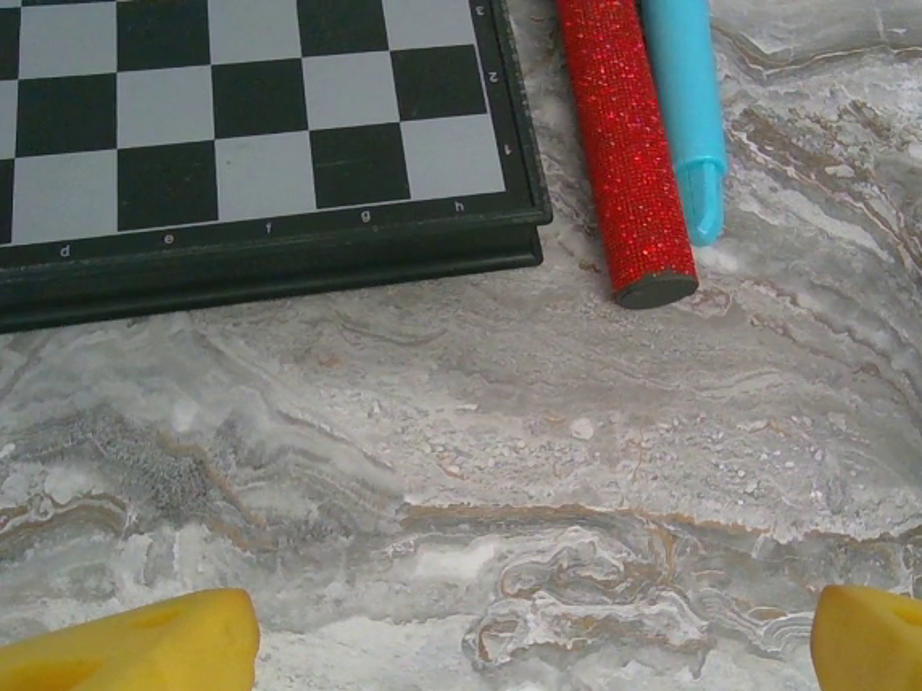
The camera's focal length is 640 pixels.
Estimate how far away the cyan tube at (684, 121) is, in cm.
33.1
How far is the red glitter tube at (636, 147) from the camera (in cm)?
30.0
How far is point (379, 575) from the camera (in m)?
0.27
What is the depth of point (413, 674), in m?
0.26
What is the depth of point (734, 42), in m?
0.36
